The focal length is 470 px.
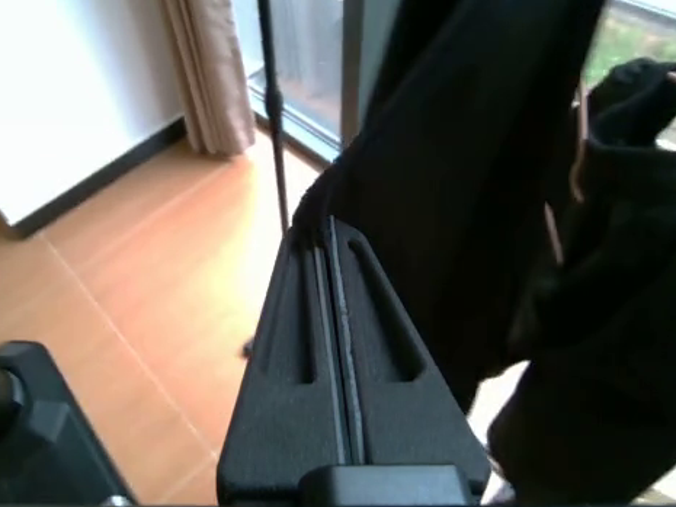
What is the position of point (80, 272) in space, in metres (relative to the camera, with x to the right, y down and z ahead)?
(-0.875, 0.063, 1.503)

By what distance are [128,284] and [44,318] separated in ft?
0.934

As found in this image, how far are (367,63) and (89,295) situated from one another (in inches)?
43.84

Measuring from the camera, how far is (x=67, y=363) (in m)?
1.336

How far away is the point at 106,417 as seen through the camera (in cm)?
126.2

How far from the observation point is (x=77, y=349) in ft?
4.462

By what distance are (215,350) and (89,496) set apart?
1002 millimetres

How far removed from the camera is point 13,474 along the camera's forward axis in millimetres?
386

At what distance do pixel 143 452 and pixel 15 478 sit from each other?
3.065 ft

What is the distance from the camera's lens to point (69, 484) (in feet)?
1.281

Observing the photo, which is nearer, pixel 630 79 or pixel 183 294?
pixel 630 79

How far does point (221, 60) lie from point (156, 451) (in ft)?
3.656

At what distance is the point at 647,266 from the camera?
1.227 feet

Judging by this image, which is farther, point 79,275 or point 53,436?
point 79,275

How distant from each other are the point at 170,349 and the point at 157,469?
34.0cm

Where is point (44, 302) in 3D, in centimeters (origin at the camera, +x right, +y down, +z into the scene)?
(-96.6, 16.2, 143.7)

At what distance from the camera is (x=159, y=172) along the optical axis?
1.749 metres

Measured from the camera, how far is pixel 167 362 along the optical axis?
1355 mm

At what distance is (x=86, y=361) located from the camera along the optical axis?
4.404 feet

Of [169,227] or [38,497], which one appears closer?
[38,497]

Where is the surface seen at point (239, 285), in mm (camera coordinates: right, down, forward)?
(-324, 102, 1499)
